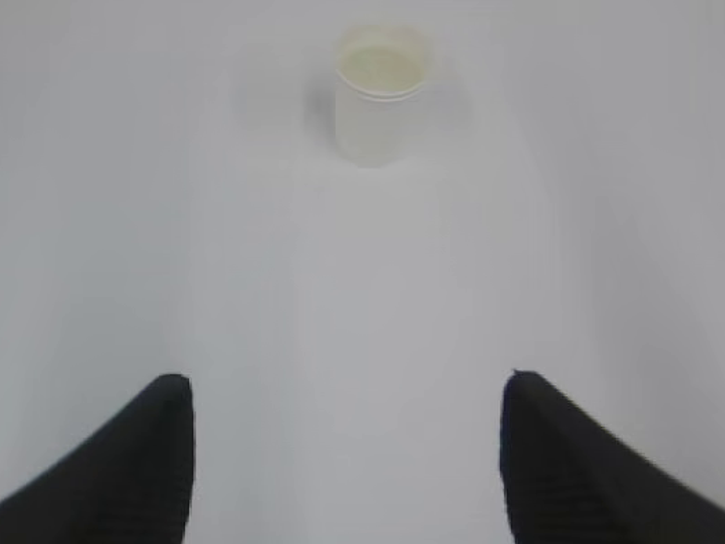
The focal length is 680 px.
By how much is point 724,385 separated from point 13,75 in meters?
0.552

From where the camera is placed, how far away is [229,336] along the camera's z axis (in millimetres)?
427

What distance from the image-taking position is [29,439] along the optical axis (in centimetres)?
38.3

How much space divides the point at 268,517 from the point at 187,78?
33.9 centimetres

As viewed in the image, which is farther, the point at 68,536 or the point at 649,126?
the point at 649,126

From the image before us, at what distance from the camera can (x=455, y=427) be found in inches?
16.36

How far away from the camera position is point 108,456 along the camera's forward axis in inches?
3.56

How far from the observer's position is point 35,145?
1.583ft

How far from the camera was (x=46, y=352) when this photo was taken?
40.8 cm

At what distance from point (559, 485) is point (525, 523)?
15 millimetres

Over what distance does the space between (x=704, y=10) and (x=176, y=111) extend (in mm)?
497

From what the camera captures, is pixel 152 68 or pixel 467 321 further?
pixel 152 68

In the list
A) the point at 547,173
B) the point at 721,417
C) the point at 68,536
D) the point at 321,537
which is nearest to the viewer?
the point at 68,536

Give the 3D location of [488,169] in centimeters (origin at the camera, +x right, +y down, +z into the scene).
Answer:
(9.6, -7.9, 52.0)

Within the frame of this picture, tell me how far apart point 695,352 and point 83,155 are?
442mm

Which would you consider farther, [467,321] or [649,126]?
[649,126]

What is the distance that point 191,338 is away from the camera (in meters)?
0.423

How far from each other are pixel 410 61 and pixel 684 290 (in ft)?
0.810

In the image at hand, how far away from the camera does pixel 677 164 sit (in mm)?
544

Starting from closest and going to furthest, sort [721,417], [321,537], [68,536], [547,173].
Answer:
[68,536], [321,537], [721,417], [547,173]

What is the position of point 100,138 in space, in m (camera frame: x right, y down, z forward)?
(-0.193, -0.098, 0.492)

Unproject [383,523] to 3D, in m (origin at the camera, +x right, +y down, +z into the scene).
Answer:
(0.011, 0.139, 0.383)

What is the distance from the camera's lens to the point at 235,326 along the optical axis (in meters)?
0.431
